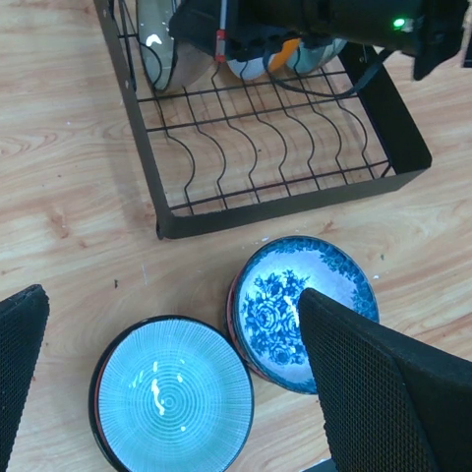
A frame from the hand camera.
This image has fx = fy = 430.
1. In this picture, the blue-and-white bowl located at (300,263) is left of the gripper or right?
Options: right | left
right
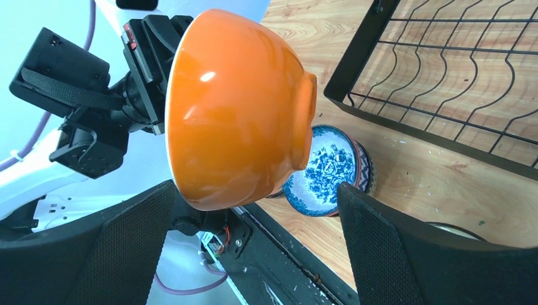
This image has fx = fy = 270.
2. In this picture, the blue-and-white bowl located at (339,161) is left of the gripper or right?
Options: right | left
right
